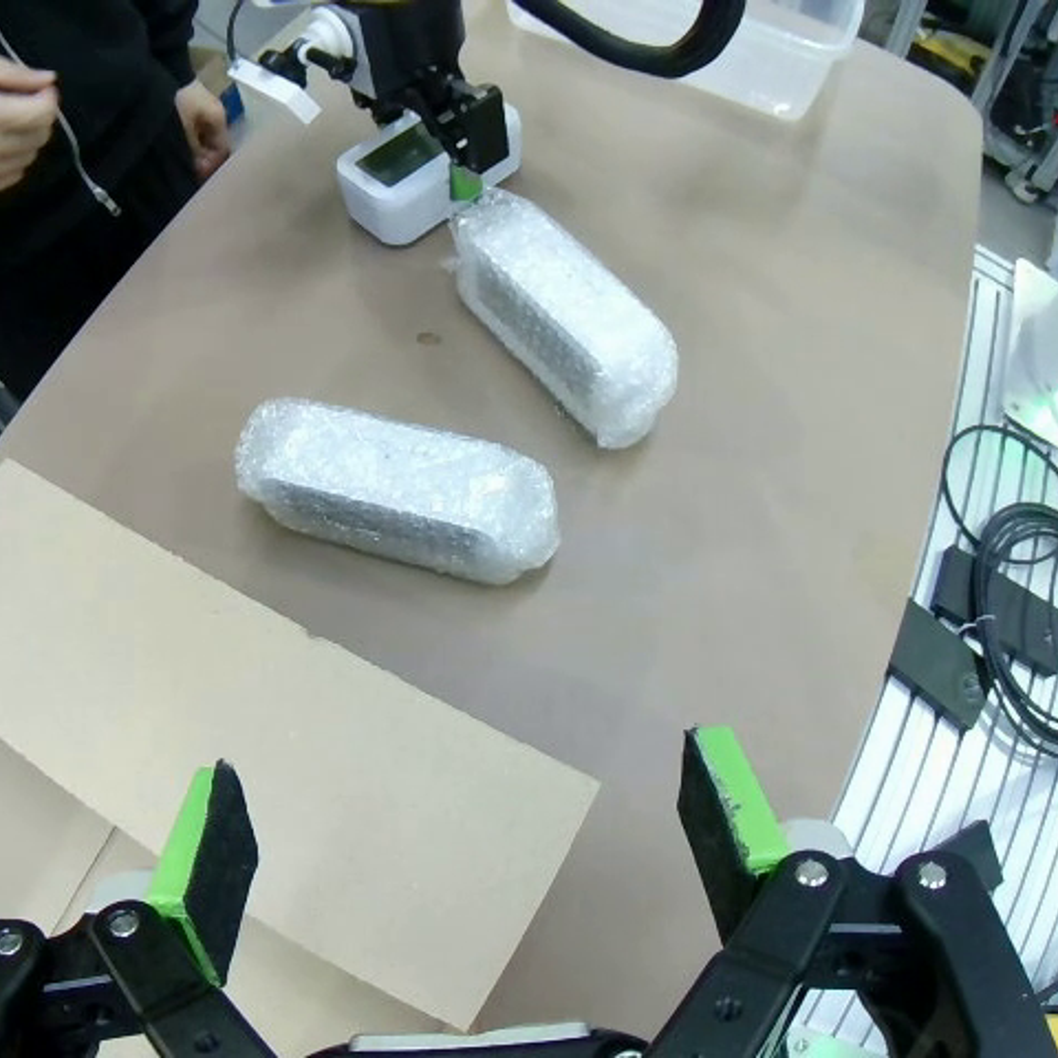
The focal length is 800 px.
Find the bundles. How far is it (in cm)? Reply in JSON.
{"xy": [397, 490], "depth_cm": 40.1}
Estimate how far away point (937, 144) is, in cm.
57.7
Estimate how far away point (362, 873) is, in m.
0.31
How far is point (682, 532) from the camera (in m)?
0.47
